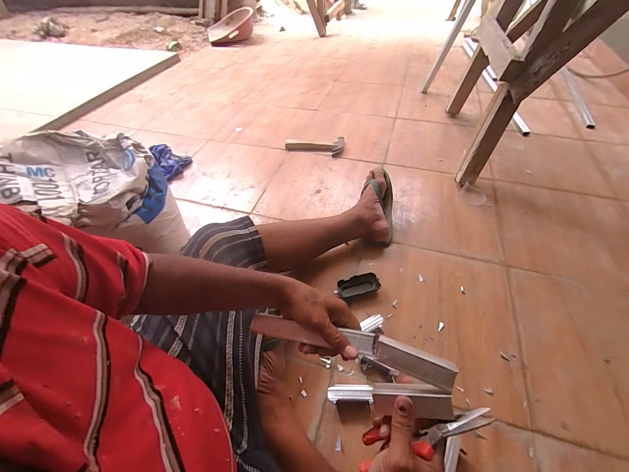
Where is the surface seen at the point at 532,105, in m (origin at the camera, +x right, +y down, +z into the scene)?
(1.049, -0.626, 1.325)

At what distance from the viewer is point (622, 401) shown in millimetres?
564

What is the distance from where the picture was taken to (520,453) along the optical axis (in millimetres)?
510

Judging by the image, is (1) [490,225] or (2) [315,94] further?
(2) [315,94]

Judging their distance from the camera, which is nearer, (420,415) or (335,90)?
(420,415)

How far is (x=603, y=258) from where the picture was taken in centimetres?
76.6

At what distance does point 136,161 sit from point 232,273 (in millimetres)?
436

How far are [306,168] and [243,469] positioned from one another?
919 mm

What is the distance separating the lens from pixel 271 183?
3.427ft

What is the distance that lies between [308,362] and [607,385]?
24.94 inches

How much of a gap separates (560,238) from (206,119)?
1.523 meters

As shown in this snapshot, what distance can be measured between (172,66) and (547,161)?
7.426 ft

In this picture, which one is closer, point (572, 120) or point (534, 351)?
point (534, 351)

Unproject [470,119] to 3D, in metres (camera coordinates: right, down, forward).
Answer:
(0.751, -0.560, 1.328)

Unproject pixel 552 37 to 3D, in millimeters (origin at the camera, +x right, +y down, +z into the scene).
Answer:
(600, -501, 695)

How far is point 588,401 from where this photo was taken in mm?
566

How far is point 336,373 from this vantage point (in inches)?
23.98

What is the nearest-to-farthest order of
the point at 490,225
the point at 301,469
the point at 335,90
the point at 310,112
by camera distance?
the point at 301,469 < the point at 490,225 < the point at 310,112 < the point at 335,90

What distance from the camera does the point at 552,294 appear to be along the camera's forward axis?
2.340 ft

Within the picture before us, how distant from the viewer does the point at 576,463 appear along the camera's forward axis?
50.5 centimetres

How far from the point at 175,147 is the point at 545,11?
52.17 inches

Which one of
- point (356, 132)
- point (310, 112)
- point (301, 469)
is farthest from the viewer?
point (310, 112)

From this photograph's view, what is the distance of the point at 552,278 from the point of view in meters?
0.740
